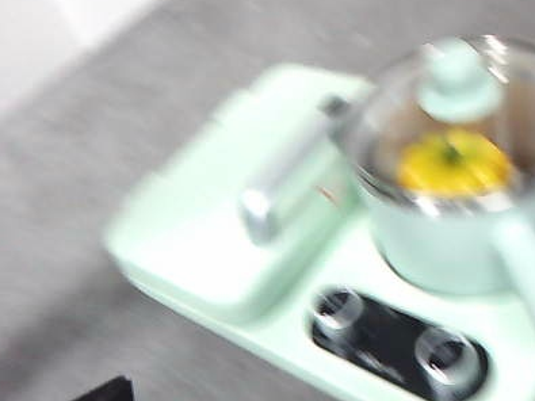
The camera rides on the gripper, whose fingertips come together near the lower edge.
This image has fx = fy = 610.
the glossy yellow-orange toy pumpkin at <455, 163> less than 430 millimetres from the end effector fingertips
yes
